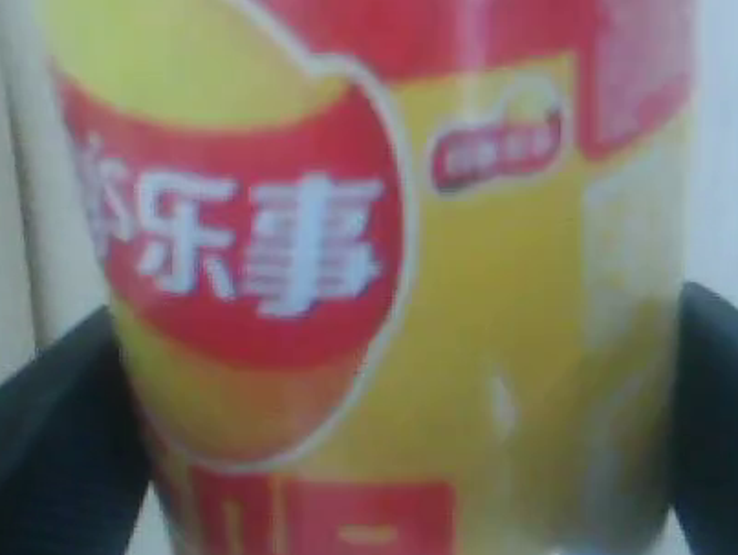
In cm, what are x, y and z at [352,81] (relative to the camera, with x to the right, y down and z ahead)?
(-0.1, -1.7, 7.7)

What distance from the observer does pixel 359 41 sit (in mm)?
75

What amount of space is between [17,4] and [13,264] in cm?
5.4

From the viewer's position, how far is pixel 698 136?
0.158m

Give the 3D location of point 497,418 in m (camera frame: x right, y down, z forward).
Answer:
(0.013, 0.014, 0.093)

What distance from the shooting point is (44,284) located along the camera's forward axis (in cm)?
20.5

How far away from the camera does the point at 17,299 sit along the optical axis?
194 millimetres

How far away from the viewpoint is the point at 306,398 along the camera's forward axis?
0.303 ft

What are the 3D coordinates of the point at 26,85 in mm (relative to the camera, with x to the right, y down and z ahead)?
(-72, -41, 190)

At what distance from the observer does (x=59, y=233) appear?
0.201 meters

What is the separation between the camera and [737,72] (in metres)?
0.154

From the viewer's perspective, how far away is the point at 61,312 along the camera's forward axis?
206mm

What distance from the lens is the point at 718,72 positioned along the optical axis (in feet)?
0.505
